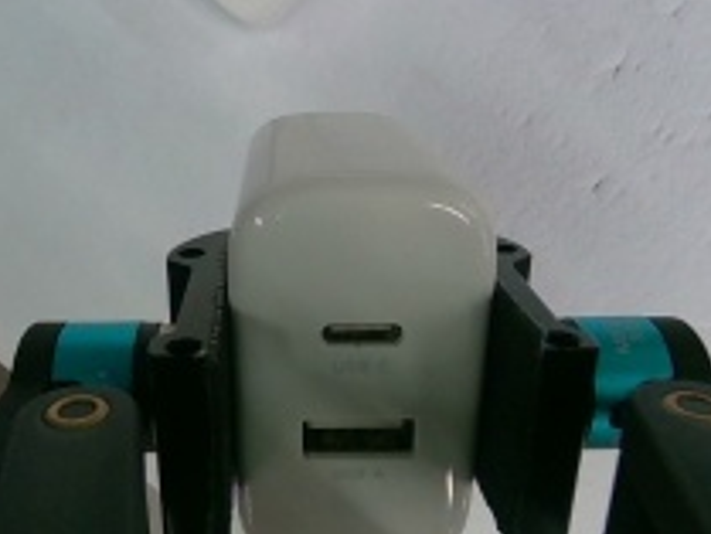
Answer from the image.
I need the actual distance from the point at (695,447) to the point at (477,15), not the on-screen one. 6.5 in.
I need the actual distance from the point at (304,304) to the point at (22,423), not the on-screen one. 1.4 in.
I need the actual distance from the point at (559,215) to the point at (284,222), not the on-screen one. 6.2 in.
